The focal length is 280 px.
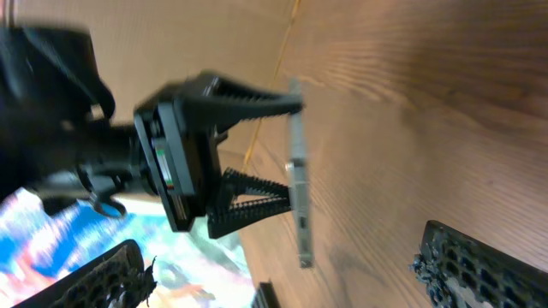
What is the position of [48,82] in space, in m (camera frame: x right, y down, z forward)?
(-0.147, -0.046, 0.182)

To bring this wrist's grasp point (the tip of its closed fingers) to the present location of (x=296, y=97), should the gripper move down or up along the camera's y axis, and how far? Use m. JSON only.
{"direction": "up", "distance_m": 0.072}

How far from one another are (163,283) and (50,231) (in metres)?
0.360

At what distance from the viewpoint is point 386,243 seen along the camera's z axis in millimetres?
301

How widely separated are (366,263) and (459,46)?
0.249m

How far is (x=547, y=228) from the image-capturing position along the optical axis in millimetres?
183

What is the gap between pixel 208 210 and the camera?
0.724 feet

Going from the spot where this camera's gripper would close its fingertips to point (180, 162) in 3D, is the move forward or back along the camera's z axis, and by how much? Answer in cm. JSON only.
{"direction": "forward", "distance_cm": 8.1}

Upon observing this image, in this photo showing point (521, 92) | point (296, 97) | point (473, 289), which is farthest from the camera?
point (521, 92)

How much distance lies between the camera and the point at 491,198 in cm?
21.6

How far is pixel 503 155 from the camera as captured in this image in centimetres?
21.5

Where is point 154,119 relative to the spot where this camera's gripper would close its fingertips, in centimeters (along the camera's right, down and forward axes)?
(-7.0, -5.5, 7.2)

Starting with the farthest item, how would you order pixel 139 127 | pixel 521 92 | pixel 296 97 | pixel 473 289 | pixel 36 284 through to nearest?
pixel 36 284, pixel 521 92, pixel 296 97, pixel 139 127, pixel 473 289

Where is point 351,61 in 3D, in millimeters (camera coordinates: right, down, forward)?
(127, -145, 438)

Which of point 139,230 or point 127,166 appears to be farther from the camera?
point 139,230

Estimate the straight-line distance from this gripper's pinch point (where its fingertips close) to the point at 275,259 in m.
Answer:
0.474

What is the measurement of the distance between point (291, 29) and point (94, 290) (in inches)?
29.53

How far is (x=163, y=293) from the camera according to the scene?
3.004 ft

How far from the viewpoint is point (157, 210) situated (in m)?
0.815

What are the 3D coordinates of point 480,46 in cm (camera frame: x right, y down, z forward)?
(19.0, -9.6, 25.0)

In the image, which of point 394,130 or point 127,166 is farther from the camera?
point 394,130

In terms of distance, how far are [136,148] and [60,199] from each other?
0.076 m

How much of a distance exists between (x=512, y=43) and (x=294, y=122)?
205 millimetres

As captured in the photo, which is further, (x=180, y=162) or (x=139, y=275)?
(x=180, y=162)

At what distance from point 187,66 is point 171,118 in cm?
59.8

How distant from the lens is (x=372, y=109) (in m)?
0.369

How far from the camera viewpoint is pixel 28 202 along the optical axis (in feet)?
2.438
